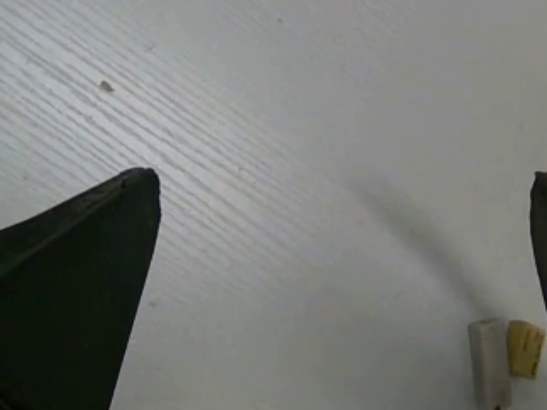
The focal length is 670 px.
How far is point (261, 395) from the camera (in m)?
0.33
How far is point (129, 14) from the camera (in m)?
0.32
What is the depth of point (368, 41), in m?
0.40
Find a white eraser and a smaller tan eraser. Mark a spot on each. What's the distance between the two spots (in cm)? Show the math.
White eraser: pixel (491, 380), depth ≈ 40.5 cm
Smaller tan eraser: pixel (525, 341), depth ≈ 42.5 cm
Offset in the image plane ≈ 3.1 cm
Depth offset = 42.5 - 40.5 = 2.0 cm
Distance = √(offset in the image plane² + depth offset²) = √(3.1² + 2.0²) = 3.7 cm
